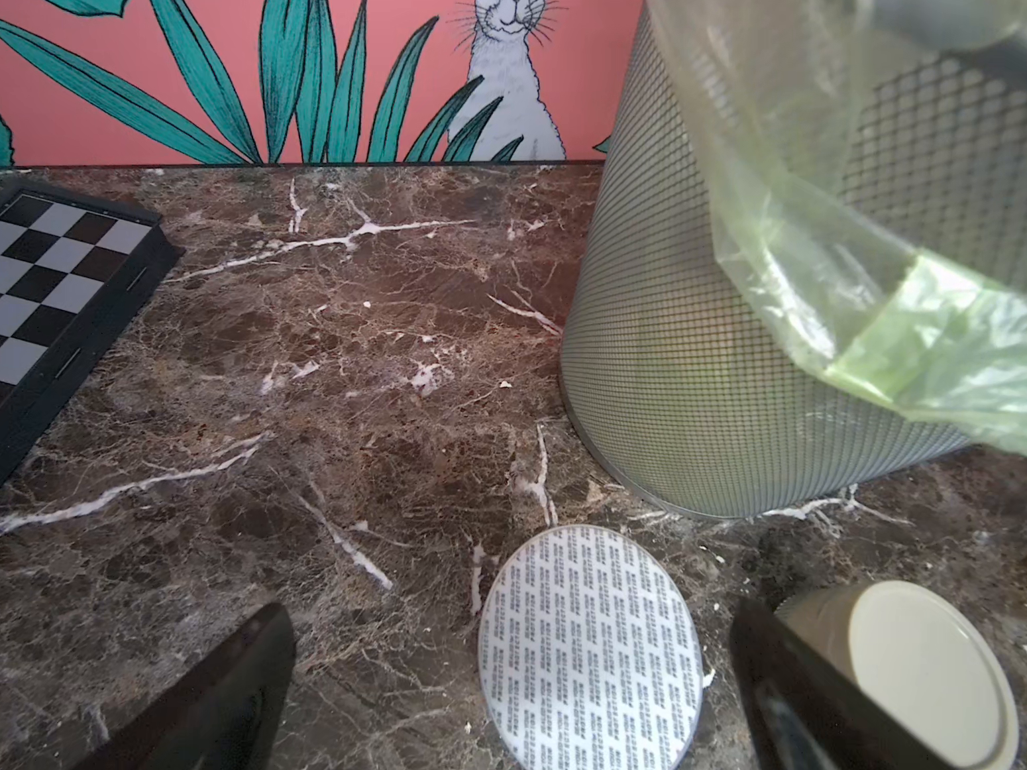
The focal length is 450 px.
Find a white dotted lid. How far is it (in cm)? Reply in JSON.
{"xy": [590, 655], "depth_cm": 16.2}
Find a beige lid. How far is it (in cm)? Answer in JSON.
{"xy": [925, 666], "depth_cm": 21.4}
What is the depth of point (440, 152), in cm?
50.0
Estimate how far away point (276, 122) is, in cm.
45.0
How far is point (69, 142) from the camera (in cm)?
43.7
